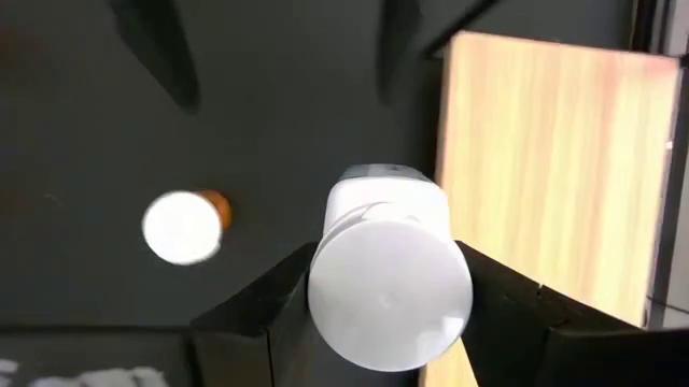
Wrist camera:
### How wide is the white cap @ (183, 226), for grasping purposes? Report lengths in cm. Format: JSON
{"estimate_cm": 4.7}

